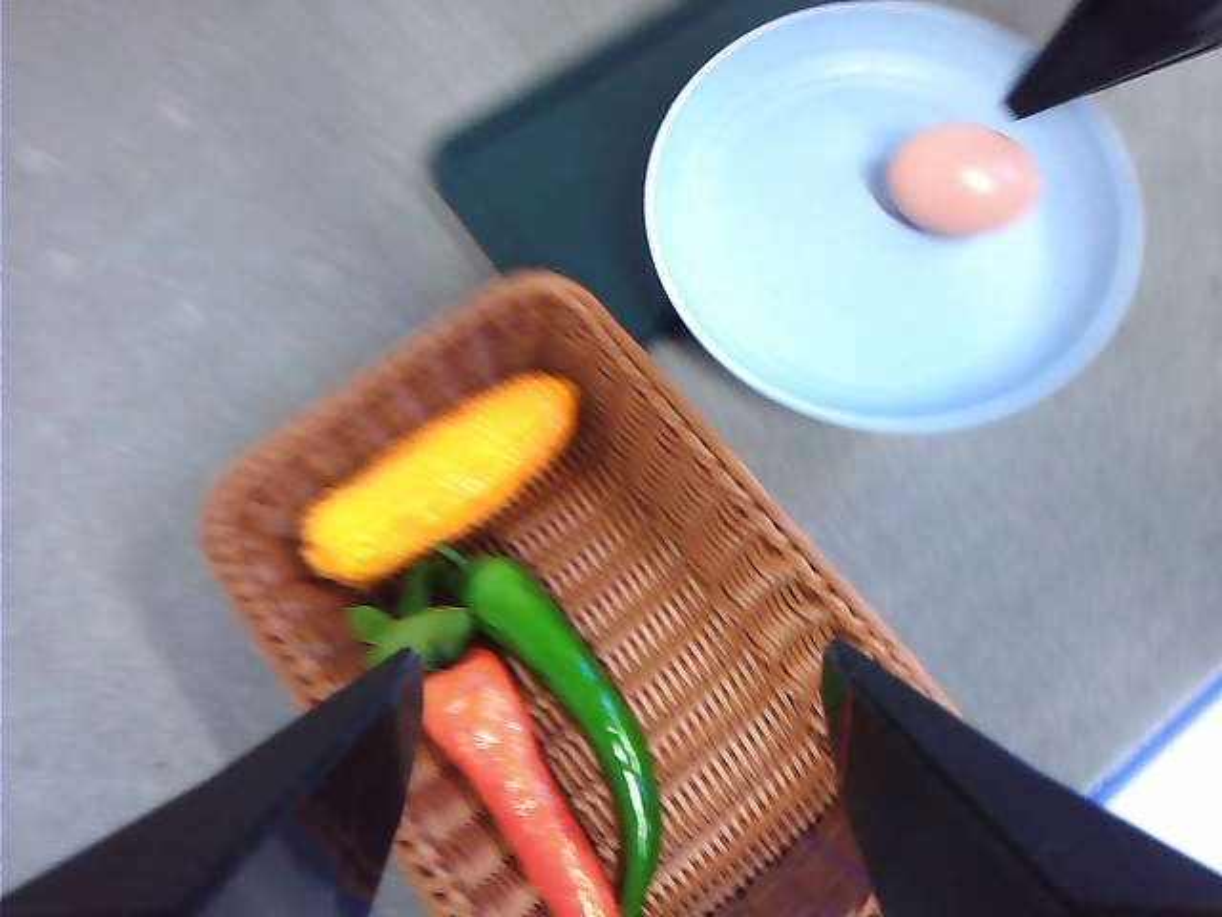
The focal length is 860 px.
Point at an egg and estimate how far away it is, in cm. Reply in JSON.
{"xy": [961, 180], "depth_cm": 41.3}
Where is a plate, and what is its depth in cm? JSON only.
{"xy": [871, 323], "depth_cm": 43.7}
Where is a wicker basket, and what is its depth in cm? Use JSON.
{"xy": [707, 602], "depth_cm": 39.9}
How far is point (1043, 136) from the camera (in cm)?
44.6
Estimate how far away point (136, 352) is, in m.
0.46
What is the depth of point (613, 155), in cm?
48.1
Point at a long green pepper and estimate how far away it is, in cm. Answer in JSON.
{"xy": [506, 600], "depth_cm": 36.5}
